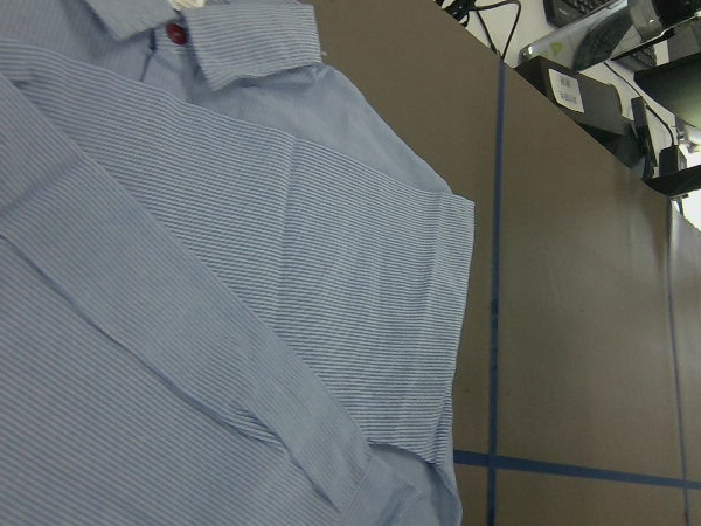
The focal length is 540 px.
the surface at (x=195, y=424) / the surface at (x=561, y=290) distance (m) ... 0.411
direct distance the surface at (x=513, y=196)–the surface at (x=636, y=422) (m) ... 0.306
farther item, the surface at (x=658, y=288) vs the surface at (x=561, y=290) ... surface at (x=658, y=288)
